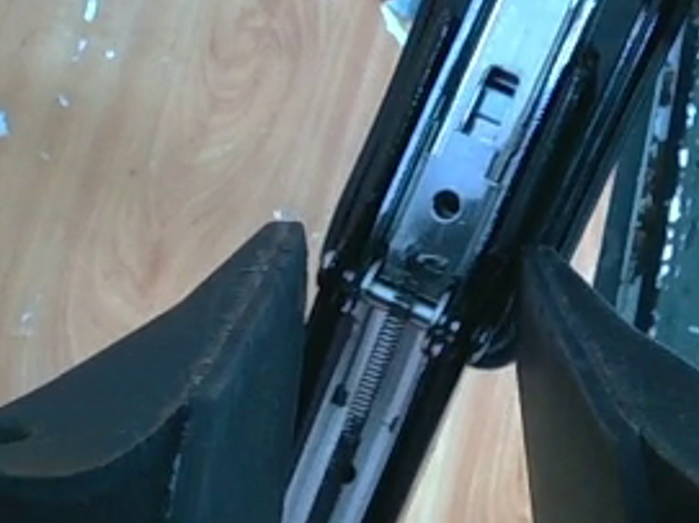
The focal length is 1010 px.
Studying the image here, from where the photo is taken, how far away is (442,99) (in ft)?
0.447

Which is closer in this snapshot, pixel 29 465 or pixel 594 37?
pixel 29 465

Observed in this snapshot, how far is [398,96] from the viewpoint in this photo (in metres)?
0.139

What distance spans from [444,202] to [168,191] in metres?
0.151

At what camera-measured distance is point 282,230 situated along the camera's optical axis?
148mm

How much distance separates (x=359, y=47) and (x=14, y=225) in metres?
0.120

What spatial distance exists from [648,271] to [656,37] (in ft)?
0.914

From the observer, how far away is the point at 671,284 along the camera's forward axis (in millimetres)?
409

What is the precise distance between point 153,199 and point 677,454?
0.710 feet

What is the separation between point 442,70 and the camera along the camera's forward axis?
0.136 meters

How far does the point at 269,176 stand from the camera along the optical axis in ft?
0.968

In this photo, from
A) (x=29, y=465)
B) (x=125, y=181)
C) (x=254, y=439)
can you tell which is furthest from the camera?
(x=125, y=181)

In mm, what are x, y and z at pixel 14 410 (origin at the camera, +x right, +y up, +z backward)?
(-27, -12, -86)

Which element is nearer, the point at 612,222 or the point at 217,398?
the point at 217,398

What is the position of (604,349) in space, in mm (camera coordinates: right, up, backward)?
(25, -9, -101)

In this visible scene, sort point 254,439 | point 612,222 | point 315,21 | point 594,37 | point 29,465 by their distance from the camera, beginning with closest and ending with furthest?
point 29,465, point 254,439, point 594,37, point 315,21, point 612,222

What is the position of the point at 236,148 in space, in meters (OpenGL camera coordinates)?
(-0.032, 0.033, -0.288)

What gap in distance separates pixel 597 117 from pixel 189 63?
164 millimetres

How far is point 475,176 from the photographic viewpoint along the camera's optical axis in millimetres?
137

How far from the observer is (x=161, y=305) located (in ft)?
0.908

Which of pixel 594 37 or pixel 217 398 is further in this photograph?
pixel 594 37

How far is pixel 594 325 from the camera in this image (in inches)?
4.25

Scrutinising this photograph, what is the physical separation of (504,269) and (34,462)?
0.085 metres
